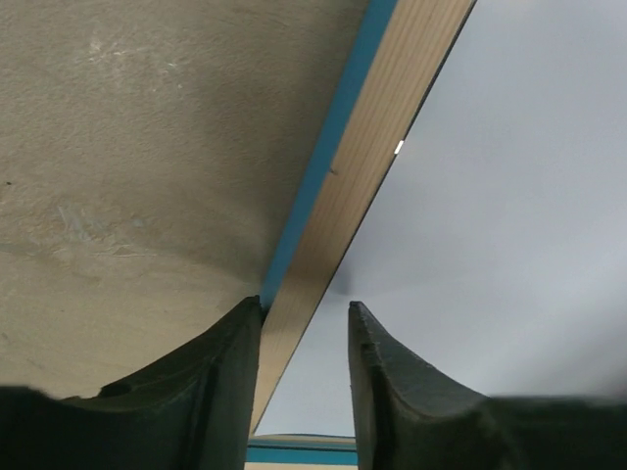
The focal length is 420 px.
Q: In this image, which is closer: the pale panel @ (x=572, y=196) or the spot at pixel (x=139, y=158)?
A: the spot at pixel (x=139, y=158)
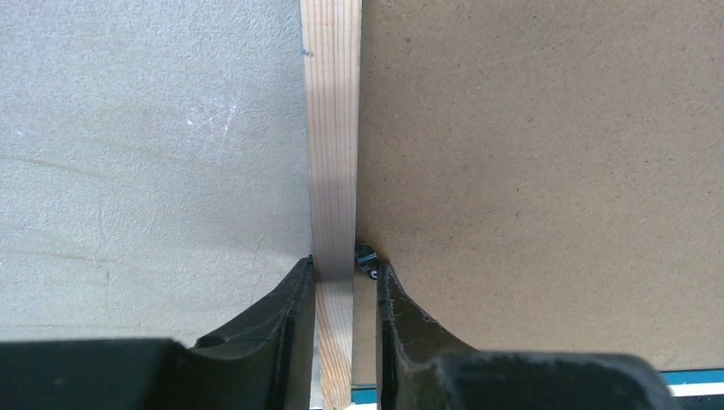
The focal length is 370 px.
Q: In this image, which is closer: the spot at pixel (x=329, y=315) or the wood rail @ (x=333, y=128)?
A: the wood rail @ (x=333, y=128)
